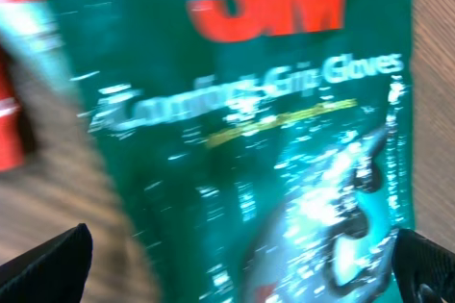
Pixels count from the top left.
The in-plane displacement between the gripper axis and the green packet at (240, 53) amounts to 0 cm to the left and 5 cm up.
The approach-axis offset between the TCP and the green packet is 6 cm.
